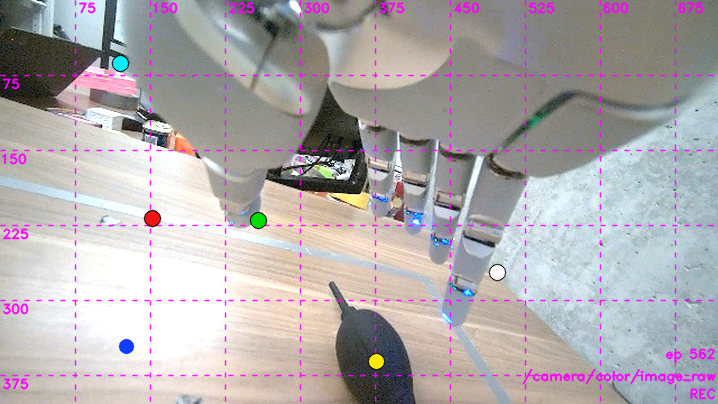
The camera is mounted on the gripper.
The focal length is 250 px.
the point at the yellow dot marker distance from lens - 0.176 meters.
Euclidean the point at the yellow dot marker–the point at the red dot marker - 0.297 meters.
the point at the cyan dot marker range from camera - 1.610 meters.
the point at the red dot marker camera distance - 0.294 meters.
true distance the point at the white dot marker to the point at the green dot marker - 0.499 meters.
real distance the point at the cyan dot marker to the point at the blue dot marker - 2.209 meters.
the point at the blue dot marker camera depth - 0.165 meters.
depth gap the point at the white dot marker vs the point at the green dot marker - 0.161 meters.
